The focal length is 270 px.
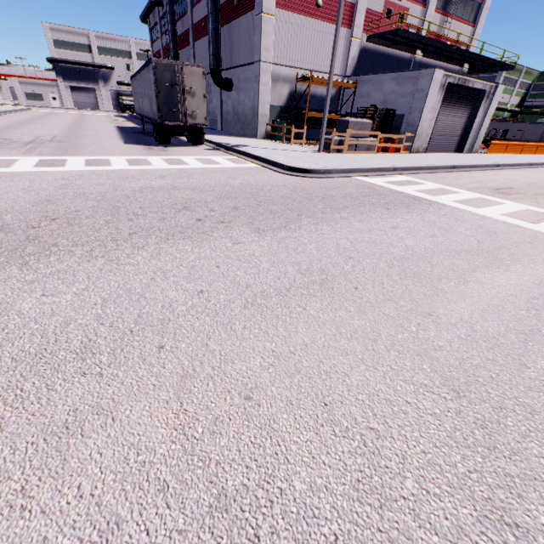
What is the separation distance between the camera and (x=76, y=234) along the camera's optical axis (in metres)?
4.64

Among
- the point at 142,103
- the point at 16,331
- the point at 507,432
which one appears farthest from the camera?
the point at 142,103

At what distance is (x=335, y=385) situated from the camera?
2.35 meters

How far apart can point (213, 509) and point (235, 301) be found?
2008 millimetres

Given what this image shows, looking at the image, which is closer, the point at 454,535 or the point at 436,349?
the point at 454,535

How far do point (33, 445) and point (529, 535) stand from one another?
3071 mm

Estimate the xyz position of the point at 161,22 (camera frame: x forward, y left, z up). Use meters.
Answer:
(39.06, 15.93, 35.83)

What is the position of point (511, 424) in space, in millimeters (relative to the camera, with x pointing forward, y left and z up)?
(2141, -1883, -1201)

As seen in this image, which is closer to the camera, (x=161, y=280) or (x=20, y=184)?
(x=161, y=280)

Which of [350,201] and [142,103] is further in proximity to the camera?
[142,103]

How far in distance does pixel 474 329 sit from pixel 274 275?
8.20 ft

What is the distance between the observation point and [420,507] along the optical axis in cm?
163

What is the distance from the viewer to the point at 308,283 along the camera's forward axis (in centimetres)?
376

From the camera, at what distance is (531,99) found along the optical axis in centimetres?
6662

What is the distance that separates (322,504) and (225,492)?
1.91ft

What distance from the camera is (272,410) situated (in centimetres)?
211

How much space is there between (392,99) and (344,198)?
16.9 m

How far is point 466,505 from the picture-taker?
166cm

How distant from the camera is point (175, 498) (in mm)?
1594

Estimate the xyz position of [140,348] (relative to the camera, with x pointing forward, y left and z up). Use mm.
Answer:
(2553, 1232, -722)

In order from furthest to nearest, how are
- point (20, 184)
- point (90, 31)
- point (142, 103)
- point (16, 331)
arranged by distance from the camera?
point (90, 31) > point (142, 103) > point (20, 184) > point (16, 331)

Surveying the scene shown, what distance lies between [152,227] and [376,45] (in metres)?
27.8

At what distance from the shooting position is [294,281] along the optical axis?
378 centimetres
